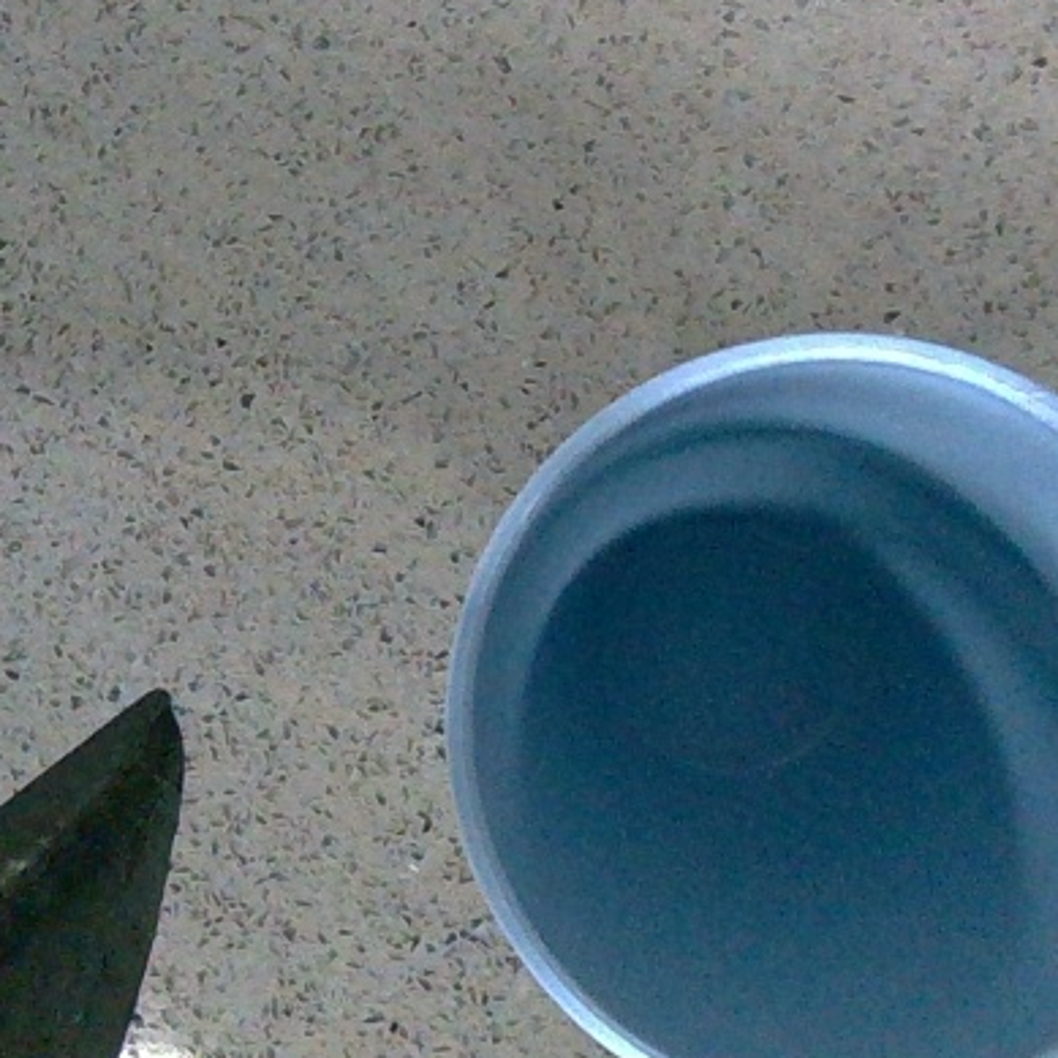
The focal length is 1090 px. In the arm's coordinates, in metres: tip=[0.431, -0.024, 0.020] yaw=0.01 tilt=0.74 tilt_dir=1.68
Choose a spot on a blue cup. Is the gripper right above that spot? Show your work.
Blue cup: pixel (798, 621)
Where the gripper would land: (604, 737)
Error right in the picture: about 0.038 m
Error up in the picture: about 0.023 m
Picture right, in the arm's axes = (cos(yaw), sin(yaw)) = (cos(0.01), sin(0.01)) = (1.000, 0.010)
Picture up, in the arm's axes = (-sin(yaw), cos(yaw)) = (-0.010, 1.000)
Move = error right * picture right + error up * picture up = 0.038 * (1.000, 0.010) + 0.023 * (-0.010, 1.000) = (0.038, 0.023) m
Target = tip + move = (0.431, -0.024) + (0.038, 0.023) = (0.469, -0.001) m
Length of the move = sqrt(0.038^2 + 0.023^2) = 0.044 m
Lined up (within 0.02 m)? 0.044 >= 0.02, so no
